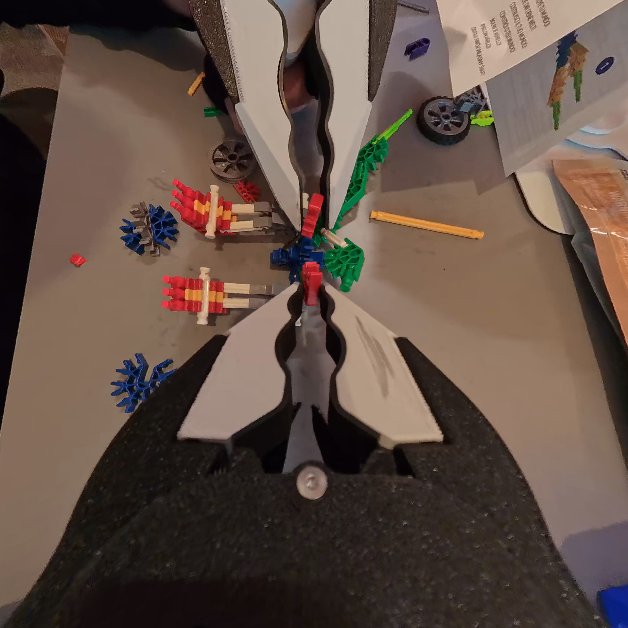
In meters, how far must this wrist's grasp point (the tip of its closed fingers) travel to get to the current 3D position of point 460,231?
0.129

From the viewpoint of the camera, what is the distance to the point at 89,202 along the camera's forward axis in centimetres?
19.8

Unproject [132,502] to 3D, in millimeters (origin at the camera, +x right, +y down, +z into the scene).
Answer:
(-36, 37, 52)

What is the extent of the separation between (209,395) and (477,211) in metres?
0.235

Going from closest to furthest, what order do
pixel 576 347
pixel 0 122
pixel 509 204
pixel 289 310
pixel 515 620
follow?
pixel 515 620
pixel 289 310
pixel 576 347
pixel 509 204
pixel 0 122

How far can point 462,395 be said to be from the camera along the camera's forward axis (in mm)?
74

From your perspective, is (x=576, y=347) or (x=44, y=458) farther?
(x=576, y=347)

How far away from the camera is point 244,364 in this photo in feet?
0.275

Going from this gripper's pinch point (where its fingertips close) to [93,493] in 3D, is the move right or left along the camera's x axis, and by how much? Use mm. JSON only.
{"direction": "left", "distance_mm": 45}

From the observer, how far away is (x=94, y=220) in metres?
0.195

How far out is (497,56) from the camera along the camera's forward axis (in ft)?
0.381

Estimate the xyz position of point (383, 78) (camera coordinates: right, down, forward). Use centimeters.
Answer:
(6.3, -21.6, 24.1)

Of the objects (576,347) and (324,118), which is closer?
(324,118)

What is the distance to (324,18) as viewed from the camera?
118 mm

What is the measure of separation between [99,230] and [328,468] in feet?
0.754

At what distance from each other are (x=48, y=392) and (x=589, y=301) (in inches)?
14.77

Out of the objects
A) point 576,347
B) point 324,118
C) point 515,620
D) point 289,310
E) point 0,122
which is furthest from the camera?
point 0,122

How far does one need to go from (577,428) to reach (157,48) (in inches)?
17.67

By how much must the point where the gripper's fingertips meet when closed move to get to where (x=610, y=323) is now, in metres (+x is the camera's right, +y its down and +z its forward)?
(0.215, 0.022, 0.039)

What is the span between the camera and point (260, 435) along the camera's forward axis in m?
0.067

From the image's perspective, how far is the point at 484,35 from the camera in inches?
4.76

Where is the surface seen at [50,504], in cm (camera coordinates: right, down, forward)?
(-15.0, 10.8, 15.0)

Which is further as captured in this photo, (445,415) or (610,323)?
(610,323)

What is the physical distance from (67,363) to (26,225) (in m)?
0.122

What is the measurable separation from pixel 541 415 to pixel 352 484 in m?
0.191

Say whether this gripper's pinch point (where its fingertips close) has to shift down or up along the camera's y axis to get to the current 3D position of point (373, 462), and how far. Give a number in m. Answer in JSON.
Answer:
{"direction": "down", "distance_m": 0.047}

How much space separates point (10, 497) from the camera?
5.89 inches
